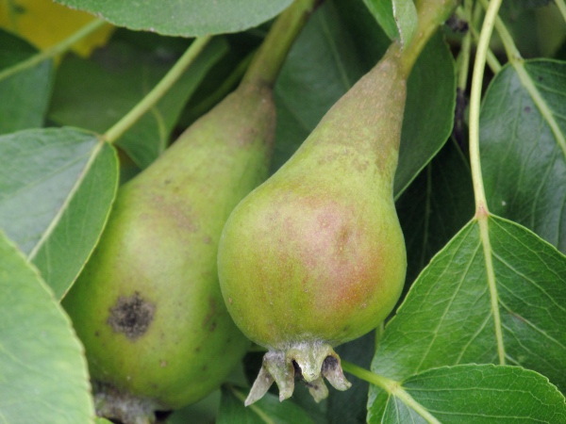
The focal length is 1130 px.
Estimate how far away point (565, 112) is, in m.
0.25
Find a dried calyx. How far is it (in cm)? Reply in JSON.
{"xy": [300, 369], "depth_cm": 21.6}
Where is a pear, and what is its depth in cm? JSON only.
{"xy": [323, 239], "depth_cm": 20.7}
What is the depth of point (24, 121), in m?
0.30
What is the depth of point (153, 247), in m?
0.23
